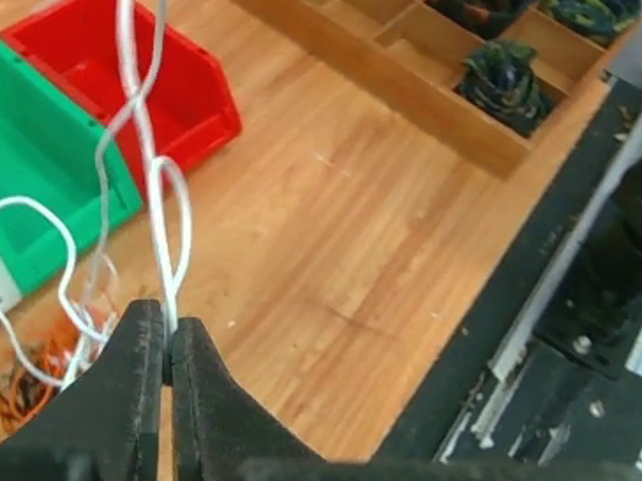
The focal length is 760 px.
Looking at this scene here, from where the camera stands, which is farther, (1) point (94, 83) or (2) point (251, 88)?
(2) point (251, 88)

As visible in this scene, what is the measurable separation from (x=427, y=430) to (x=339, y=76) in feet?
1.160

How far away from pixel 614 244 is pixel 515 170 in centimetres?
11.9

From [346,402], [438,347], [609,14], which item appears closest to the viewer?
[346,402]

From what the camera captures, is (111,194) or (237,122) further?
(237,122)

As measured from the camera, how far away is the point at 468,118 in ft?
2.360

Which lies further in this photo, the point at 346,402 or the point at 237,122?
the point at 237,122

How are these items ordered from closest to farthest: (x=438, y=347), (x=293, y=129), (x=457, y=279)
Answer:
(x=438, y=347) → (x=457, y=279) → (x=293, y=129)

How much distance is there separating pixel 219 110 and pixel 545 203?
310 mm

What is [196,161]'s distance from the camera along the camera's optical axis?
0.628 meters

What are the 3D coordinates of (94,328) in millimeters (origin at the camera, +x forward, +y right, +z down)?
(544, -167, 65)

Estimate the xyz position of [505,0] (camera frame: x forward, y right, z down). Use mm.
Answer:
(792, 176, -236)

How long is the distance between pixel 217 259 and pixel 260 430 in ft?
1.734

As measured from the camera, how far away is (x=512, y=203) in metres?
0.725

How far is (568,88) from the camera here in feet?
2.673

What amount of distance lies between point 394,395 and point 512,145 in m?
0.260

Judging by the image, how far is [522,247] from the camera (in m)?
0.701

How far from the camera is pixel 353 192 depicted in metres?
0.683

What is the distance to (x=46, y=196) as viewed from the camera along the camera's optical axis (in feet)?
1.955

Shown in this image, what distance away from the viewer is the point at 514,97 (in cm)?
71.4

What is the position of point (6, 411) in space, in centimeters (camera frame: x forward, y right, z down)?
(49.8, -21.7, 11.9)

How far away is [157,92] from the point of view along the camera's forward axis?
0.668 meters

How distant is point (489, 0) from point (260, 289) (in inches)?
15.99
